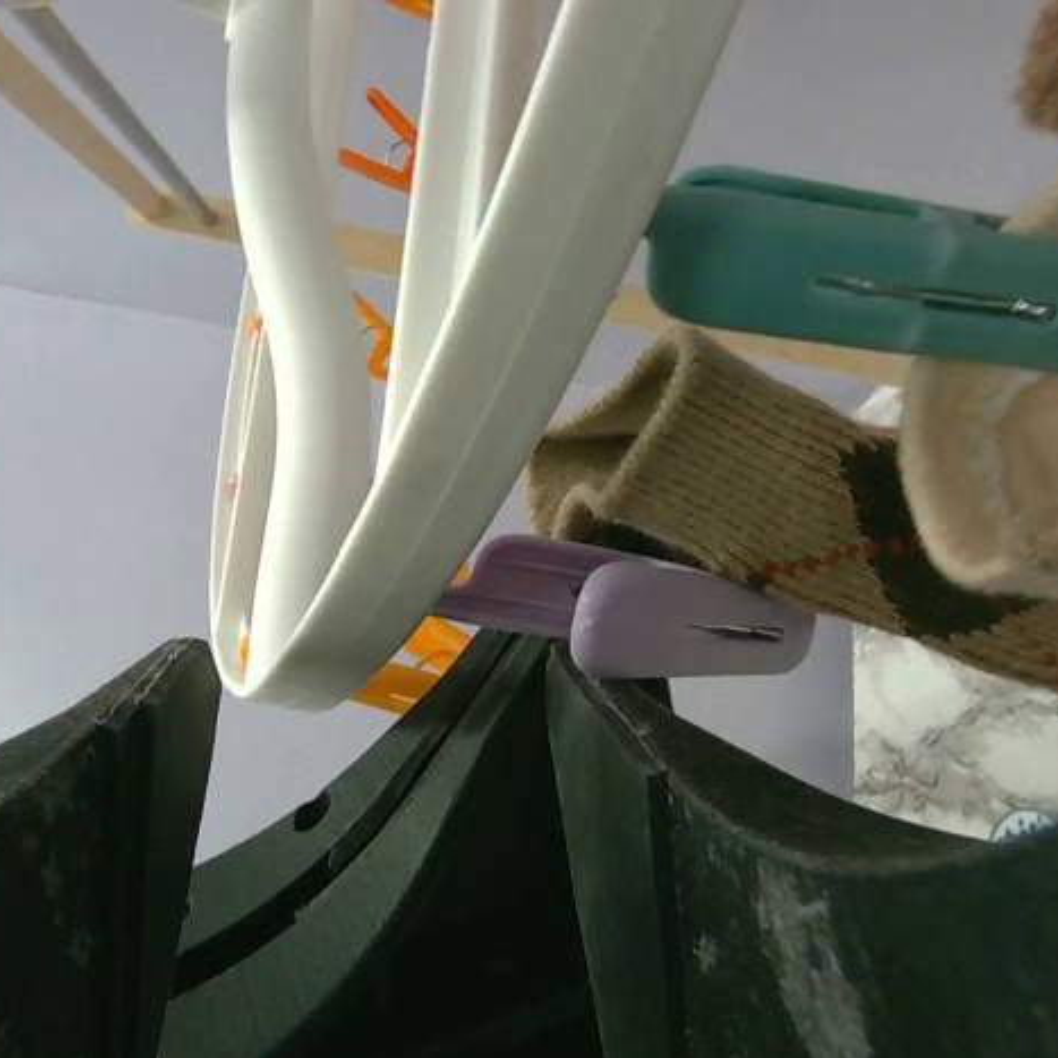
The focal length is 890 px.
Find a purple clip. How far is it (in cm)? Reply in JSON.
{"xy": [637, 617], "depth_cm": 13.0}
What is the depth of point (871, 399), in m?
0.822
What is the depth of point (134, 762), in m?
0.104
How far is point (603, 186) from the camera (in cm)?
9.4
